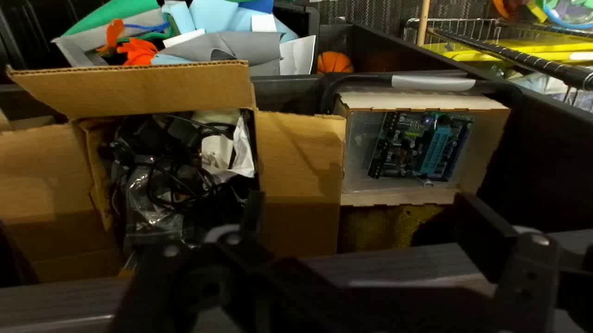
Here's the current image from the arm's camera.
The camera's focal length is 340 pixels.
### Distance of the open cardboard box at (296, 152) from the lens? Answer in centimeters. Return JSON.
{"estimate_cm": 39.9}

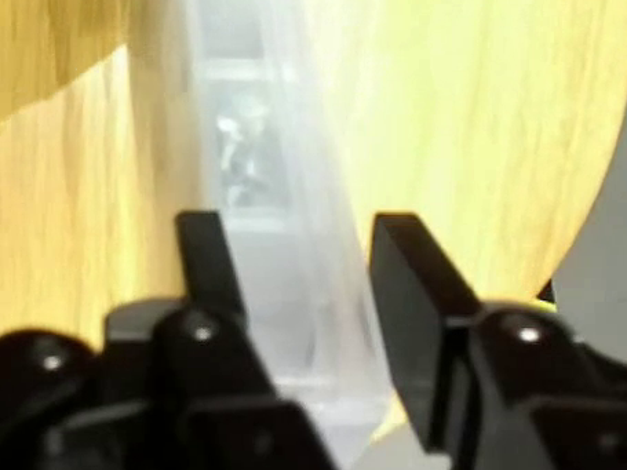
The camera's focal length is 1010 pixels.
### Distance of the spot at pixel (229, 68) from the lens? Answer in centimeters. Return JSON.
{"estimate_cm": 18.3}

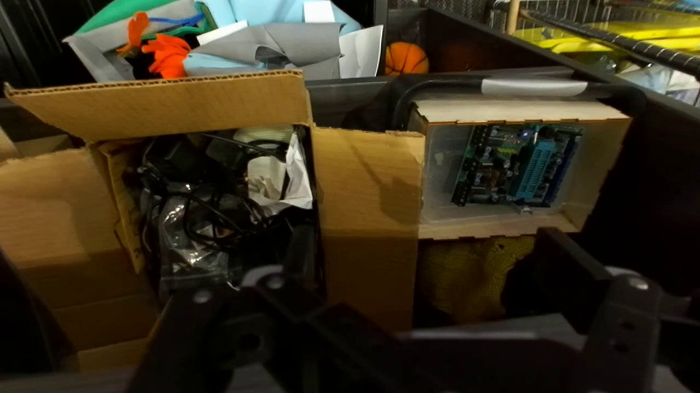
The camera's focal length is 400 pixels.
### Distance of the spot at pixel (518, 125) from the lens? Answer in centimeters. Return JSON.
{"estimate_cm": 39.4}

